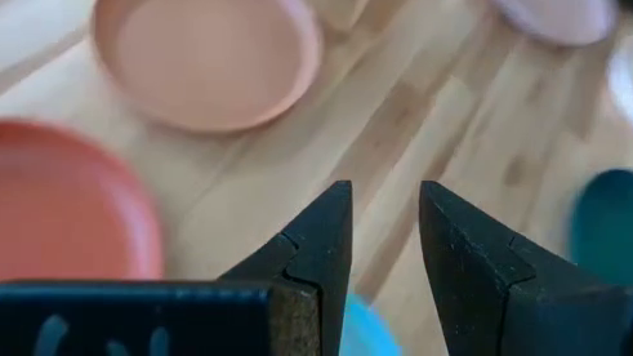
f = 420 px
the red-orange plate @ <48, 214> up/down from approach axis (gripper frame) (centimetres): down 9
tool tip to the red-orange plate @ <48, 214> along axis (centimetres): 14
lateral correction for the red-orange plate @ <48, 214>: left
